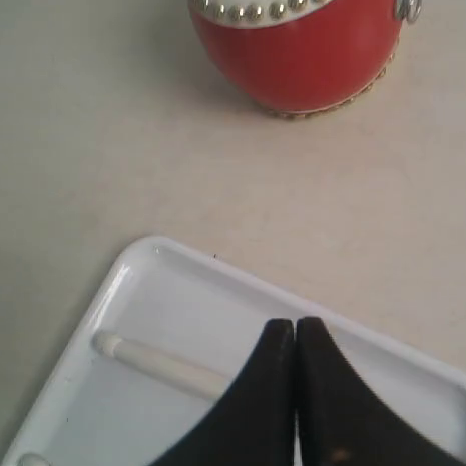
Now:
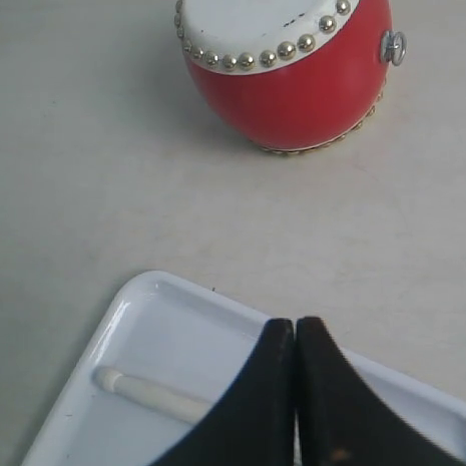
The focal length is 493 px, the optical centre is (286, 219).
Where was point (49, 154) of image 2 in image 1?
[47, 114]
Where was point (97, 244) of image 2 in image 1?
[96, 207]
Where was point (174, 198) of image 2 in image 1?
[176, 162]
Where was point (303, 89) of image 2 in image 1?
[311, 47]
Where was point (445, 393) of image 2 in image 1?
[451, 365]
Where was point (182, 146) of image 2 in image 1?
[184, 108]
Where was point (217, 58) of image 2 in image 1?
[224, 9]
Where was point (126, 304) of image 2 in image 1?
[126, 268]
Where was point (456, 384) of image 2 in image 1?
[462, 356]
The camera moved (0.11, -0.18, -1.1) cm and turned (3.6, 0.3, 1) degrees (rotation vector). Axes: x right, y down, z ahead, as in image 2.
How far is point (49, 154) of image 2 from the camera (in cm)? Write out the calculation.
In image 1: (47, 114)
Lens distortion: small
With the camera's turn undone = (47, 114) rotated by (-3.6, -0.3, -1) degrees = (45, 150)
Parallax in x = 45 - 49 = -4 px, too small to triangulate
Depth ~ 45.2 cm
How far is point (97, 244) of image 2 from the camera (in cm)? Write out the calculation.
In image 1: (96, 207)
Lens distortion: small
With the camera's turn undone = (96, 207) rotated by (-3.6, -0.3, -1) degrees = (93, 241)
Parallax in x = 93 - 97 = -4 px, too small to triangulate
Depth ~ 38.9 cm
